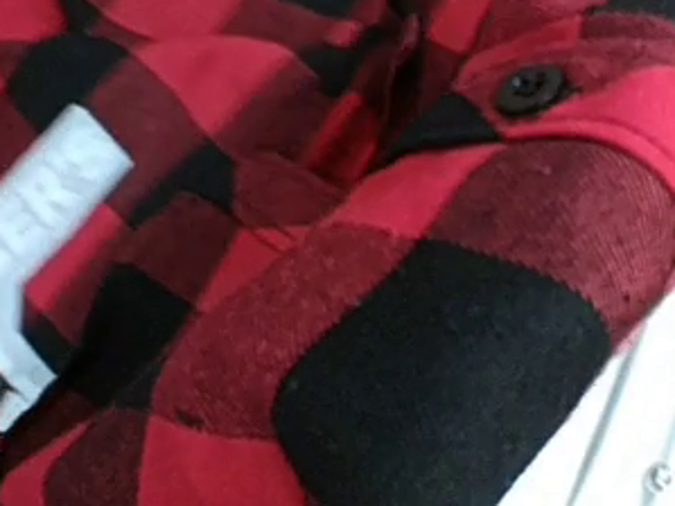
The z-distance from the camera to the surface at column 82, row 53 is 9.0 inches.
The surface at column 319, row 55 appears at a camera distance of 9.9 inches.
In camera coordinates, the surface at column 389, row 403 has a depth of 3.3 inches.
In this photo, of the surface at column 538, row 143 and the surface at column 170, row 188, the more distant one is the surface at column 170, row 188.
